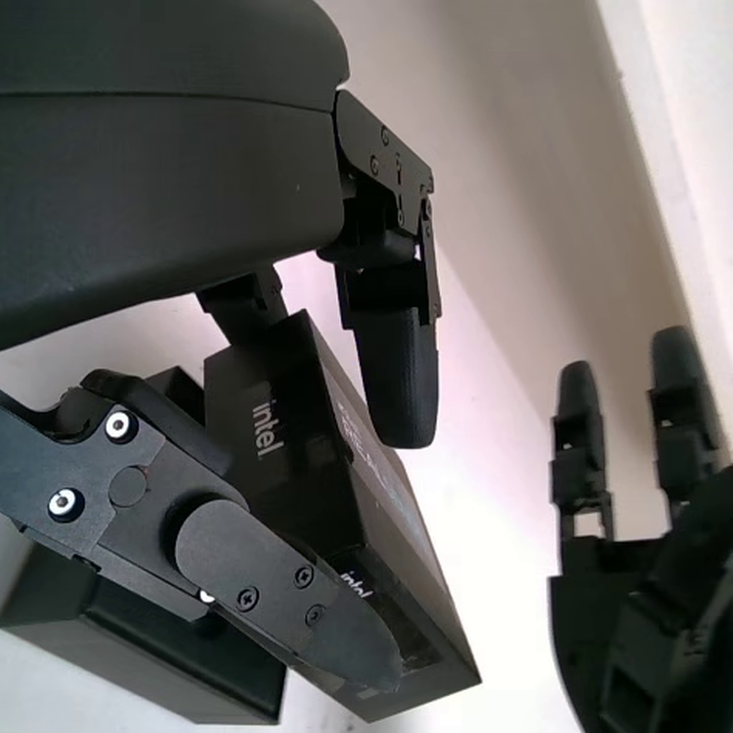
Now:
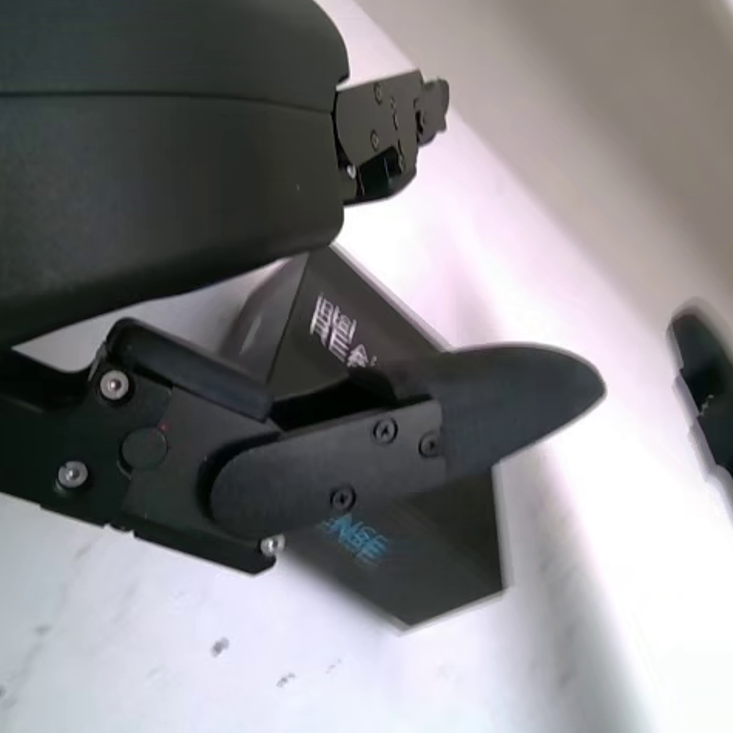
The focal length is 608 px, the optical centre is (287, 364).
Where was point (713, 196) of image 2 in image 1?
[545, 238]
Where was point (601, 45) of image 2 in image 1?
[475, 83]
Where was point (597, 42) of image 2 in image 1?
[472, 80]
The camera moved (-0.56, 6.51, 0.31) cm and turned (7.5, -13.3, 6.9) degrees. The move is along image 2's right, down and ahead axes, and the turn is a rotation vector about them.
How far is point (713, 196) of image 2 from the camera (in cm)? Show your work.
In image 1: (545, 238)
Lens distortion: small
With the camera's turn undone = (545, 238) rotated by (-7.5, 13.3, -6.9) degrees = (709, 266)
Disparity in y = 266 - 196 = 70 px
Pixels from centre = 266 - 364 = -98 px
Depth = (focal length · move down - pixels from centre · move ahead) / disparity = (608 · 6.51 - (-98) · 0.31) / 70 = (3958.08 - (-30.38)) / 70 = 3988.46 / 70 = 57.0 cm
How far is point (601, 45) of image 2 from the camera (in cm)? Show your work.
In image 1: (475, 83)
Lens distortion: small
With the camera's turn undone = (475, 83) rotated by (-7.5, 13.3, -6.9) degrees = (595, 123)
Disparity in y = 123 - 45 = 78 px
Pixels from centre = 123 - 364 = -241 px
Depth = (focal length · move down - pixels from centre · move ahead) / disparity = (608 · 6.51 - (-241) · 0.31) / 78 = (3958.08 - (-74.71)) / 78 = 4032.79 / 78 = 51.7 cm
